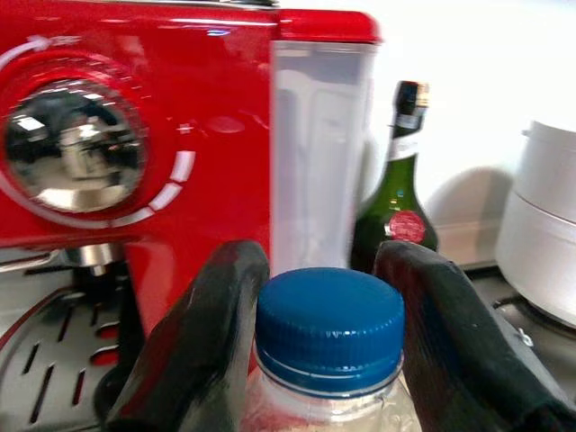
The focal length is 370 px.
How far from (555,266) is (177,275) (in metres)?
0.328

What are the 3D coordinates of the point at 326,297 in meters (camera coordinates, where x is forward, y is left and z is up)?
(0.079, -0.008, -0.018)

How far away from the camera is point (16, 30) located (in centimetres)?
12.6

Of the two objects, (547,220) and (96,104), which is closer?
(96,104)

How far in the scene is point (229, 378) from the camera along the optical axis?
62mm

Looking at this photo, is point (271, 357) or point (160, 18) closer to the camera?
point (271, 357)

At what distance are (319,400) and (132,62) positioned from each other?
0.442 ft

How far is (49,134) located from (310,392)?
0.133 m

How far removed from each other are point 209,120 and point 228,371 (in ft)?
0.398

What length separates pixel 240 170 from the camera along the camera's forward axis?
0.570 feet

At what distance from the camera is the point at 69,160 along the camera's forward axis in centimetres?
14.3

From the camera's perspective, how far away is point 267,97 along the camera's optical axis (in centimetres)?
16.5

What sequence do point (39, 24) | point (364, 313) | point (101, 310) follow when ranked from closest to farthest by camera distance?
point (364, 313)
point (39, 24)
point (101, 310)

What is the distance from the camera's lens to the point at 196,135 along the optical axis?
6.28 inches

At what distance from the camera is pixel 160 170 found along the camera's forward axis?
0.161m

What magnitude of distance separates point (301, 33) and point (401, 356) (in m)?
0.145

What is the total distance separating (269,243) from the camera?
19.8cm

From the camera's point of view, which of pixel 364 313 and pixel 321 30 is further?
pixel 321 30

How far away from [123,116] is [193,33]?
0.140 feet

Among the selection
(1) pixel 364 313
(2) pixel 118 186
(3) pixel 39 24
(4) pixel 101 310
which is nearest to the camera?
(1) pixel 364 313

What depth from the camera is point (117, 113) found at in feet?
0.467

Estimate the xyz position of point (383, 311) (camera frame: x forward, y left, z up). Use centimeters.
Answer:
(7.4, -1.9, -1.9)

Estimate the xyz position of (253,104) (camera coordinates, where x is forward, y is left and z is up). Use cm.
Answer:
(16.3, 1.7, 5.0)
